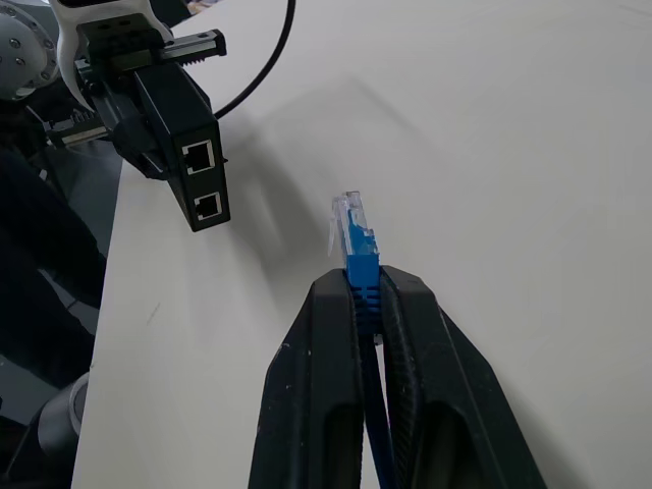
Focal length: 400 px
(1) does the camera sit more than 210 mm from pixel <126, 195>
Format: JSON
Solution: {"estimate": true}
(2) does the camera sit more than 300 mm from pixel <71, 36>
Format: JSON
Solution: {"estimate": false}
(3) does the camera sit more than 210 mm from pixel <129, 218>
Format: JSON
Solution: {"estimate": true}
